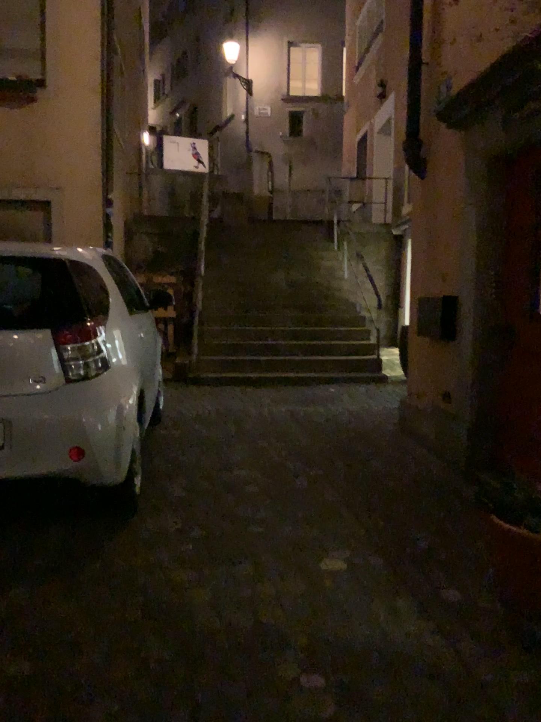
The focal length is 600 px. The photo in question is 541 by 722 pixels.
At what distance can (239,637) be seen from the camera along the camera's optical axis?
2.18 m

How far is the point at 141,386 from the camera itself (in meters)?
4.70

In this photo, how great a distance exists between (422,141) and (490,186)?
3.15 feet

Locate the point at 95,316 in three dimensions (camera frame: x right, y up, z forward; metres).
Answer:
(-0.90, 0.19, 3.10)

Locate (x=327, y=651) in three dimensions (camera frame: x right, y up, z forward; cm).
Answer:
(20, -104, 210)

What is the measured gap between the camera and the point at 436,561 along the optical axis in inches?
107

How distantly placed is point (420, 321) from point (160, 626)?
3092 millimetres

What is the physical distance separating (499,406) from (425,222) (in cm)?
153

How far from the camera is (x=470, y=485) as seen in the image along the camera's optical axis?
3.55 m

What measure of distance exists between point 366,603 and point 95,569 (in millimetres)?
1185

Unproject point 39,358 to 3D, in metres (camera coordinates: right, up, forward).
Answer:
(-1.08, -0.02, 2.81)

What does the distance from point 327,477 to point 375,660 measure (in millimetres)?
1778

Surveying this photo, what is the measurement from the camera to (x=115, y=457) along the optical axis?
2.89m

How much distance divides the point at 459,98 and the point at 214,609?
7.20 feet

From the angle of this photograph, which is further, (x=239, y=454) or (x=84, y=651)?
(x=239, y=454)

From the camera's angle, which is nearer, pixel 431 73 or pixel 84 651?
pixel 84 651

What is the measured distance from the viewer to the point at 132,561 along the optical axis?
8.94 ft

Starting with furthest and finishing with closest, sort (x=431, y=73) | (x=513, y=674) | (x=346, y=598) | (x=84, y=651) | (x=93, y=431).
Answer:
(x=431, y=73) → (x=93, y=431) → (x=346, y=598) → (x=84, y=651) → (x=513, y=674)

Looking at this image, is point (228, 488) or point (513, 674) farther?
point (228, 488)

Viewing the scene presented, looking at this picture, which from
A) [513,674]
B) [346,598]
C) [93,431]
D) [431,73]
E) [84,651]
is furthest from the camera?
[431,73]

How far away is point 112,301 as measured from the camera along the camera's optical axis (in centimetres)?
327

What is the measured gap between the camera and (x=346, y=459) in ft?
13.6

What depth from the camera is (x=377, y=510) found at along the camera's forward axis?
328 cm
